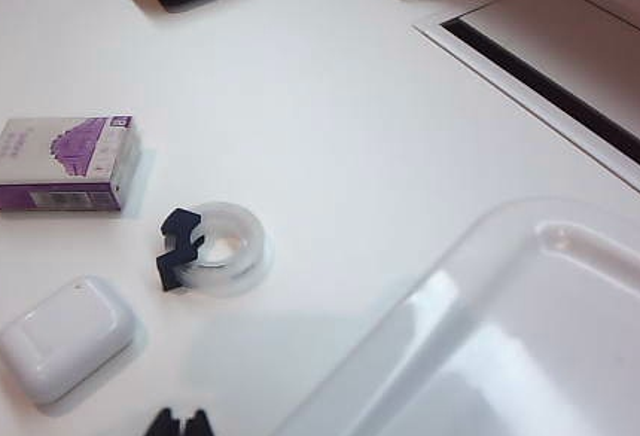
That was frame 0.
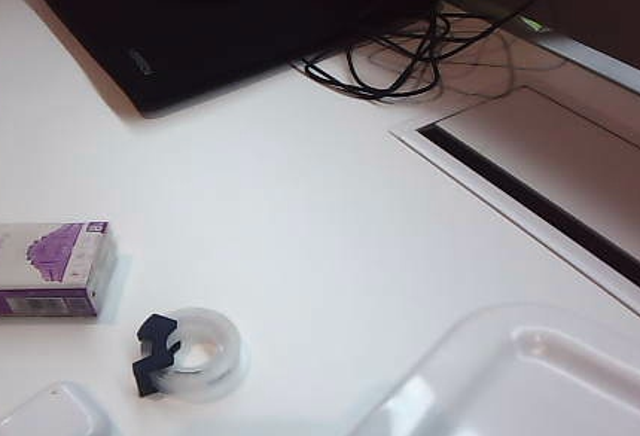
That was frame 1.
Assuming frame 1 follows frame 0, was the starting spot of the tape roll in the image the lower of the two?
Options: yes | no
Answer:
no
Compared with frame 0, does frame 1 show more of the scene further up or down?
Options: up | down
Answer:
up
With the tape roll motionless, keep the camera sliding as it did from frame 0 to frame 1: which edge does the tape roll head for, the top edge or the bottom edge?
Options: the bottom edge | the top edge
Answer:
the bottom edge
